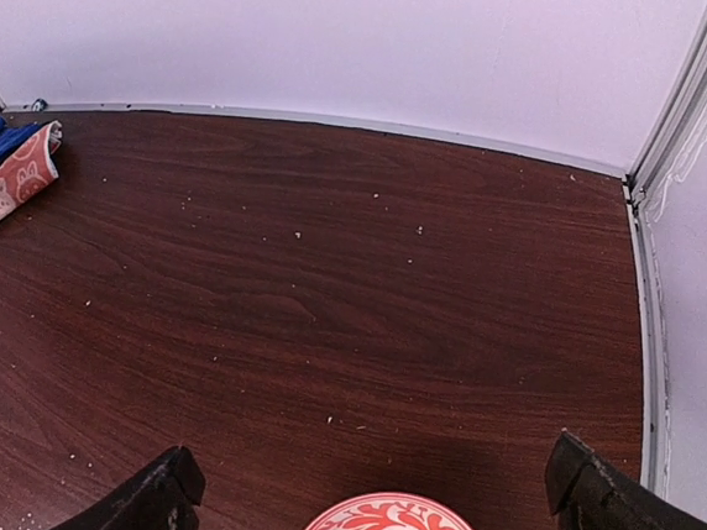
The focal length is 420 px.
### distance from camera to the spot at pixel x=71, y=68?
53.2 cm

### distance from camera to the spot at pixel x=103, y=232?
40.8 cm

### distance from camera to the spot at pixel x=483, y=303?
33.7 cm

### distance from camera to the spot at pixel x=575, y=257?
35.4 cm

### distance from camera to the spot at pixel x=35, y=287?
37.4 cm

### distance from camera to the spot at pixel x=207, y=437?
28.9 cm

